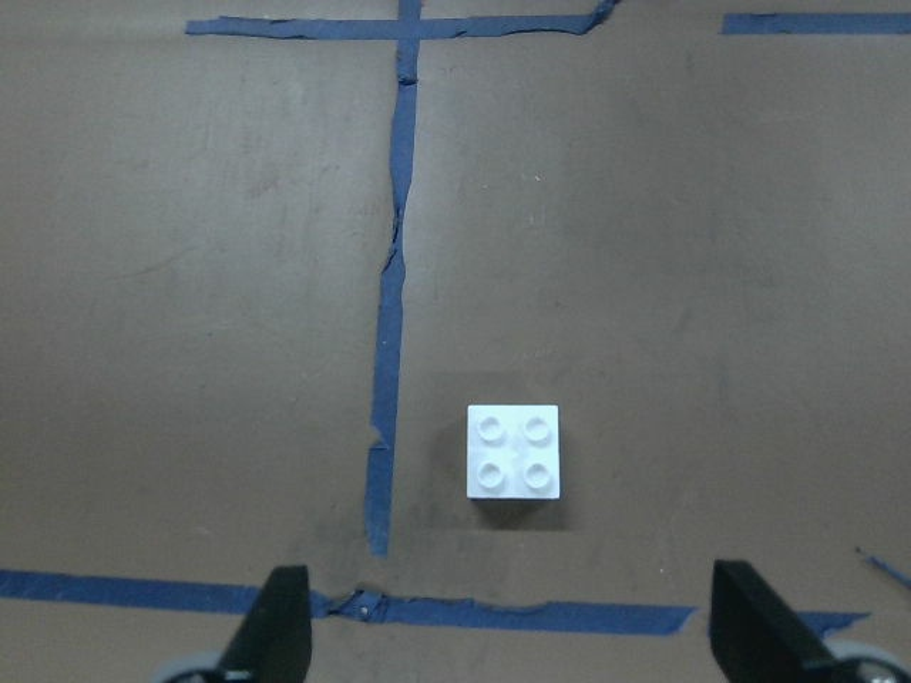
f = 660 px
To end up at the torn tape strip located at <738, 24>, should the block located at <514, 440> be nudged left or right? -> right
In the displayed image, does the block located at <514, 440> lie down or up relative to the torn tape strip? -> down
